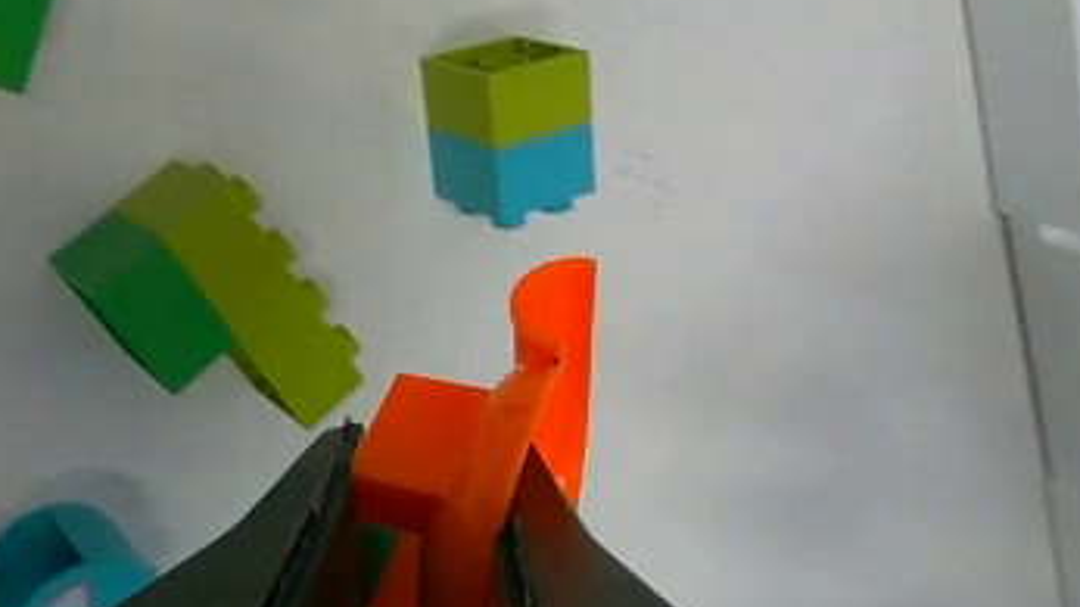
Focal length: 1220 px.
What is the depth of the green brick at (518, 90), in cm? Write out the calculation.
Real span ≈ 4.3 cm
Opposite edges: (428, 108), (590, 76)
Span in the image = √((590 − 428)² + (108 − 76)²) = 165 px
Distance from the camera = focal length × real span ÷ span in the image = 1220 × 4.3 ÷ 165 = 31.8 cm
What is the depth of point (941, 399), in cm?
51.1
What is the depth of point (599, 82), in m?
0.356
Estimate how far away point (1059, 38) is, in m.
0.420
